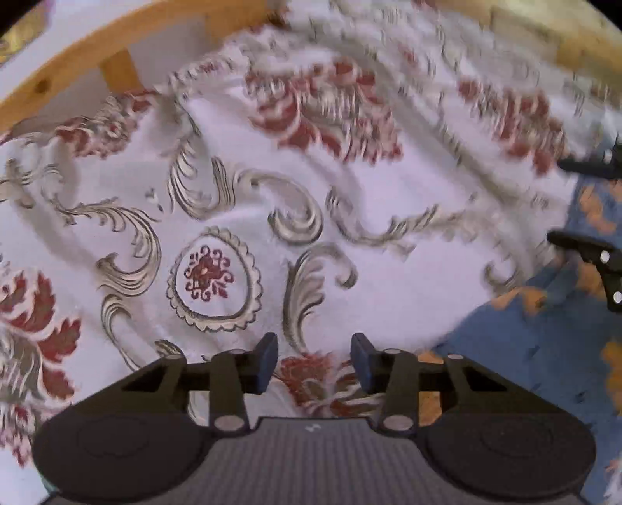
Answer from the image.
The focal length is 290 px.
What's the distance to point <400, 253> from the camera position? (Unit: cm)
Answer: It's roughly 22.8 cm from the lens.
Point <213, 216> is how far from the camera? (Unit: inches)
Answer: 8.9 in, roughly.
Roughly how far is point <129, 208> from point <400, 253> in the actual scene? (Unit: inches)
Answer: About 10.0 in.
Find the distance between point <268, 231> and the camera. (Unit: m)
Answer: The depth is 0.217 m.
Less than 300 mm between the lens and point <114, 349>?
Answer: yep
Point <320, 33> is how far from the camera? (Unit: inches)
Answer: 11.5 in.
